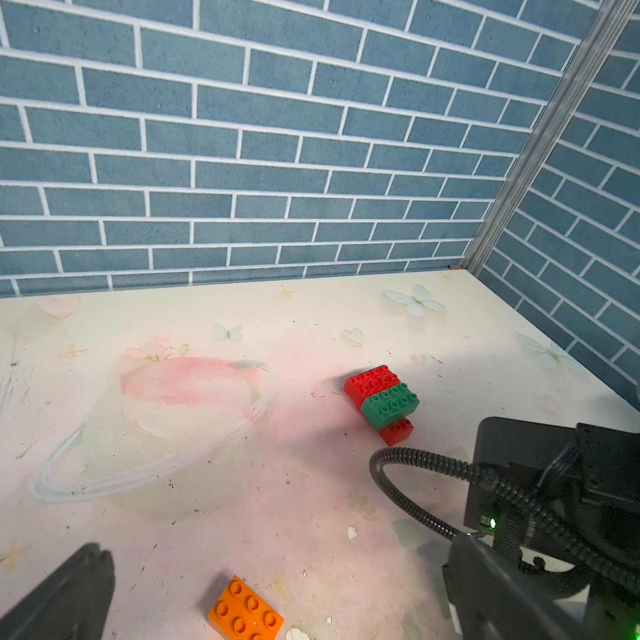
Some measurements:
If a torch held at the camera lights two identical objects, which ends up lit more weakly, the red studded plastic brick at <378, 378> or the orange brick at <243, 616>?
Answer:
the red studded plastic brick
In a camera frame with z pointing forward, is the z-offset from the orange brick at <243, 616> to the red studded plastic brick at <378, 378> positive or negative?
Answer:
positive
If this shot were printed on clear film and looked at from the front, would the red studded plastic brick at <378, 378> appear on the left or right of the orange brick at <243, 616>?
Answer:
right
To set a block down between the red studded plastic brick at <378, 378> and the orange brick at <243, 616> in the image, which side of the orange brick at <243, 616> should it go on, right or left?
Answer:
right
